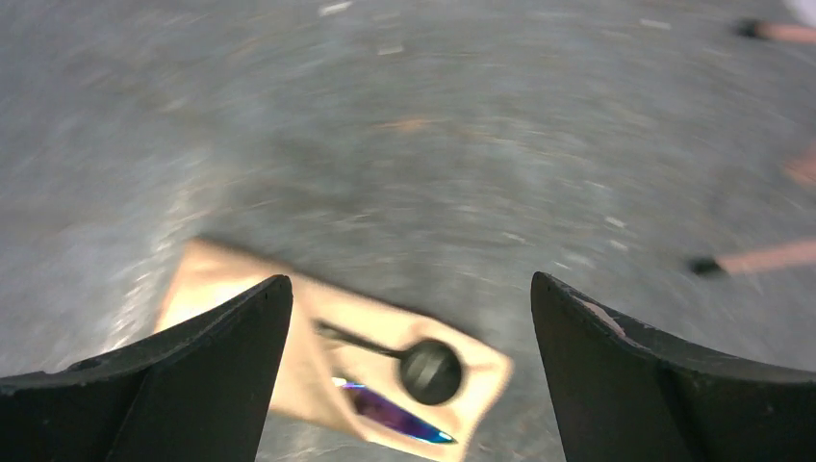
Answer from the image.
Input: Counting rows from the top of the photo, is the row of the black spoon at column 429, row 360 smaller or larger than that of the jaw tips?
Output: Larger.
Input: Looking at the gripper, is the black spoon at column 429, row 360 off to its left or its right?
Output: Right.
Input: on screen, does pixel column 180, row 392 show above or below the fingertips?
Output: Below.
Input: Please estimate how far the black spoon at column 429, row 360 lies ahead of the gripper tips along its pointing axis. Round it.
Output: 4 cm.
